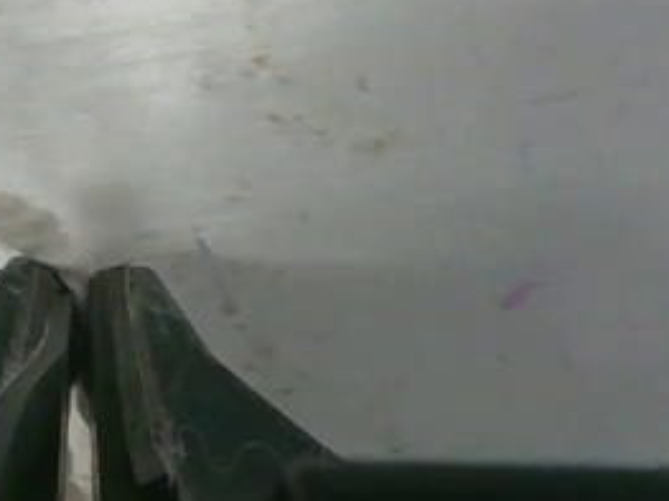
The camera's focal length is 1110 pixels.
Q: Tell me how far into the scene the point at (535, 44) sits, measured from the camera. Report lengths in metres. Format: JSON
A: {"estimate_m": 0.153}
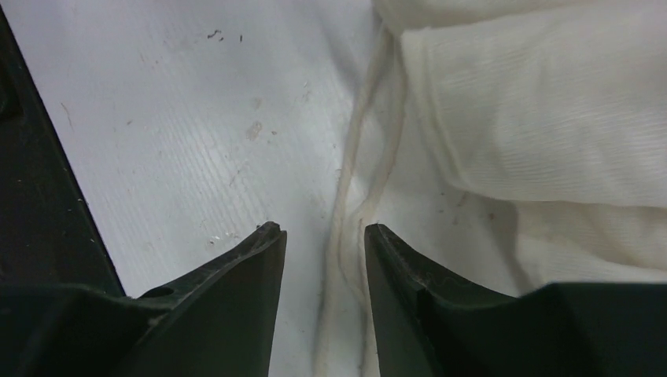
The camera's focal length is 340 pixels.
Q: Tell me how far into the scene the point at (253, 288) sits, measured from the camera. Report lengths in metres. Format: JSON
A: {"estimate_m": 0.089}
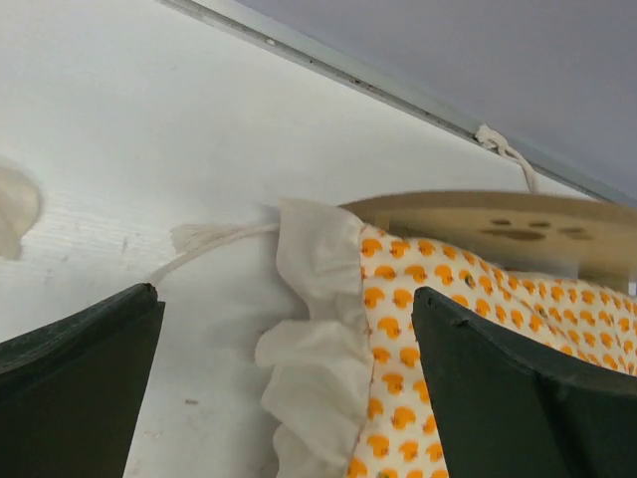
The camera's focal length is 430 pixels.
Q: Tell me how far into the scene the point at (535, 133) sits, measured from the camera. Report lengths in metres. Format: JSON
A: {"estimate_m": 0.606}
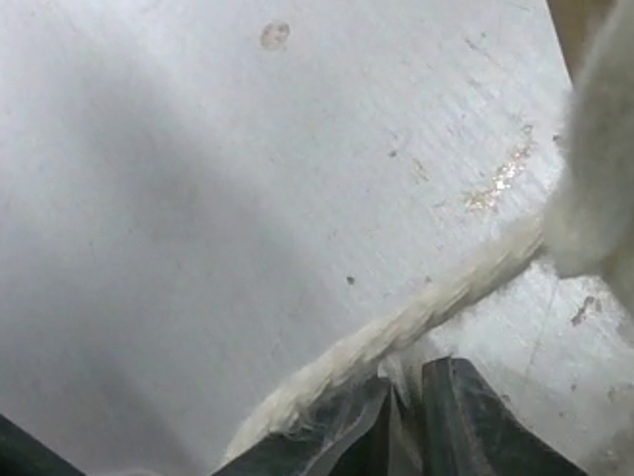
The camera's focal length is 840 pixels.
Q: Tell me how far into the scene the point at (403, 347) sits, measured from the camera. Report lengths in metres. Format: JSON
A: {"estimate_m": 0.149}
